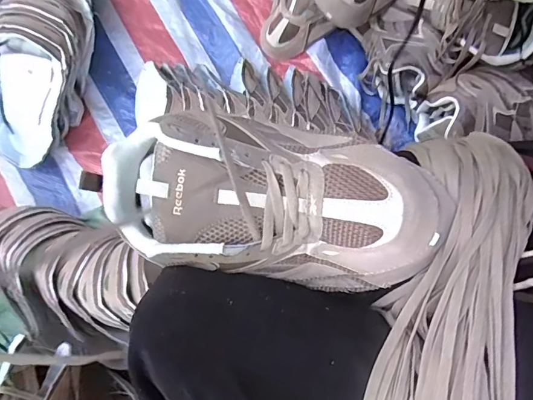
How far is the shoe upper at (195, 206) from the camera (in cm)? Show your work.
Endpoints: (101, 172), (452, 224)
Physical size ≈ 28.6 cm
Apparent size = √((452 − 101)² + (224 − 172)²) = 355 px
Focal length ≈ 410 px
Depth = focal length × physical size / apparent size = 410 × 28.6 / 355 = 33.0 cm
